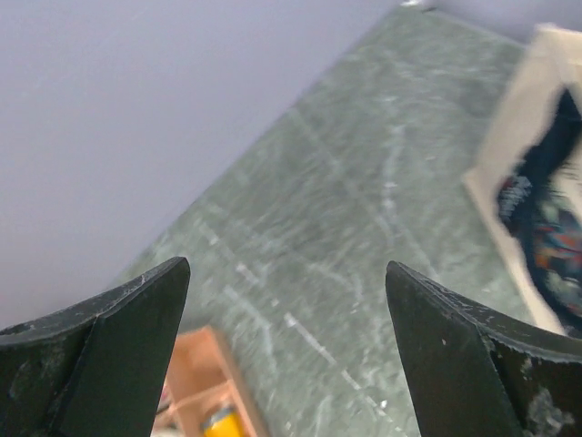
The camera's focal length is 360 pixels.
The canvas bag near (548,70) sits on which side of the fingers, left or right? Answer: right
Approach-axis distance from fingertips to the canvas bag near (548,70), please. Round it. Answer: ~22 centimetres
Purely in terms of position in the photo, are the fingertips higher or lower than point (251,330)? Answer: higher
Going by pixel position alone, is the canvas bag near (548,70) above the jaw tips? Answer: yes
